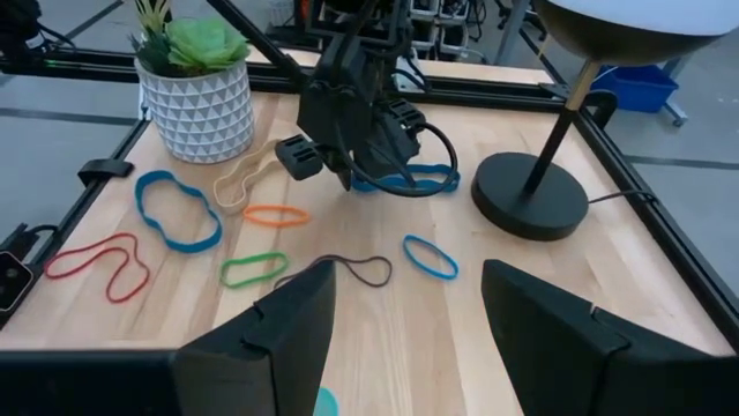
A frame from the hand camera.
1. The lamp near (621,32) would end up on which side, left or right, if the picture were turned through 180°?
left
2. If the photo were rotated a quarter turn clockwise, would the white pot near (201,110) end up nearer the top or bottom?
top
3. In a left-right flipped copy of this image, is the lamp to the right or left of the gripper?
left
